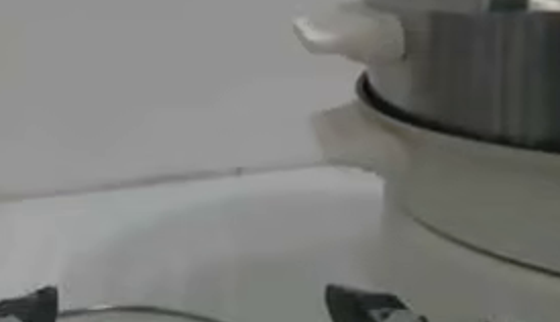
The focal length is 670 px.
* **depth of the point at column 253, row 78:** 68 cm
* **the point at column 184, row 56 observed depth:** 67 cm
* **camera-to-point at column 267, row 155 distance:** 71 cm
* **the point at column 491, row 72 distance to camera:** 29 cm
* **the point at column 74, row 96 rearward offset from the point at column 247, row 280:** 16 cm
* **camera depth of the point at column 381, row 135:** 36 cm
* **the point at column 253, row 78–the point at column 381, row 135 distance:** 34 cm
